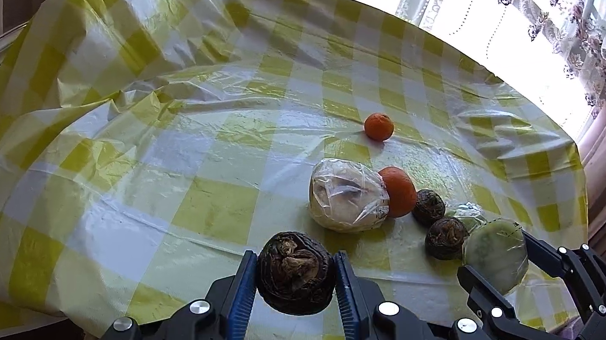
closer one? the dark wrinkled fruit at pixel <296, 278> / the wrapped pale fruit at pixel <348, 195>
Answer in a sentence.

Between the dark wrinkled fruit at pixel <296, 278> and the wrapped pale fruit at pixel <348, 195>, the one that comes first in depth is the dark wrinkled fruit.

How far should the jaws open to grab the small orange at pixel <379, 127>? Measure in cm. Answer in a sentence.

The breadth of the small orange at pixel <379, 127> is about 3.9 cm.

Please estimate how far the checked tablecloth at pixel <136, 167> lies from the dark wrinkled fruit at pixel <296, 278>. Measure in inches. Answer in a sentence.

The segment joining the checked tablecloth at pixel <136, 167> and the dark wrinkled fruit at pixel <296, 278> has a length of 6.9 in.

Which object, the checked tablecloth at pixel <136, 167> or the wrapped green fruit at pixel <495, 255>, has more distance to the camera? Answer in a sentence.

Between the checked tablecloth at pixel <136, 167> and the wrapped green fruit at pixel <495, 255>, the object deeper in the scene is the checked tablecloth.

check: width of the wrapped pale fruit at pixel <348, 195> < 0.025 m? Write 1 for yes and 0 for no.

0

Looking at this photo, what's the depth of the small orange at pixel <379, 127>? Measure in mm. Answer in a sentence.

The z-distance from the camera to the small orange at pixel <379, 127> is 312 mm.

